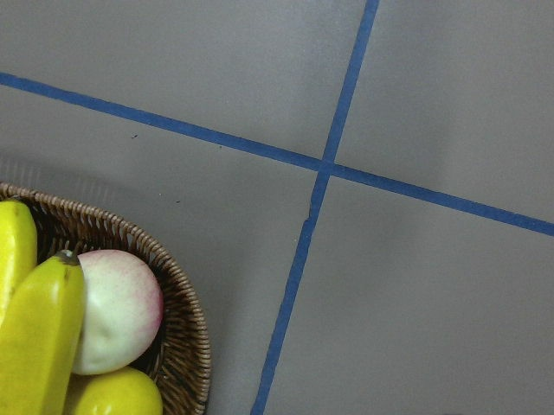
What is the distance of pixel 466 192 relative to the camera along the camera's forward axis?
328 millimetres

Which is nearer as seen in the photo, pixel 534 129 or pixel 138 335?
pixel 138 335

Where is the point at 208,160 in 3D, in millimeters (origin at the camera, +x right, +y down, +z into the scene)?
(-58, -38, 330)

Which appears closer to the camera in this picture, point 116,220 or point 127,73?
point 116,220

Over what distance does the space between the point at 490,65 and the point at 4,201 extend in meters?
0.385

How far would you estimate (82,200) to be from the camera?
33.0 cm

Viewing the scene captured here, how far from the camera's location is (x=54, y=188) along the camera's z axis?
0.330 m

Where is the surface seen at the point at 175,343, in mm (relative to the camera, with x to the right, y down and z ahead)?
(-80, 107, 311)

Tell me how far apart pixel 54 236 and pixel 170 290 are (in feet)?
0.345

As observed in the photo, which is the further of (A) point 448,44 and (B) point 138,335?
(A) point 448,44

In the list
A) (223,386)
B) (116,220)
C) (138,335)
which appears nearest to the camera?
(138,335)

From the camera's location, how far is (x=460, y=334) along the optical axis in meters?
0.326

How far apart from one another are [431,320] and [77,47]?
0.370 metres

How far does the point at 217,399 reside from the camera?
1.070 feet

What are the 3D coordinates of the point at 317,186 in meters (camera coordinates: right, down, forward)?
(0.032, -0.016, 0.330)

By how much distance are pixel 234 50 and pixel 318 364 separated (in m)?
0.268

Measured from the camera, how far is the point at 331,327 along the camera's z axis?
32.8cm

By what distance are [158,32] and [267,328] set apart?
0.261 meters

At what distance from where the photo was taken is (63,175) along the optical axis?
33.1 centimetres

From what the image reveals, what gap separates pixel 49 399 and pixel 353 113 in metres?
0.283

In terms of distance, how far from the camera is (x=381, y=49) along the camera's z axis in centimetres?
33.1

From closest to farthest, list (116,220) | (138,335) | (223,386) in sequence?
1. (138,335)
2. (116,220)
3. (223,386)

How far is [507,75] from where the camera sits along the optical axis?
329mm
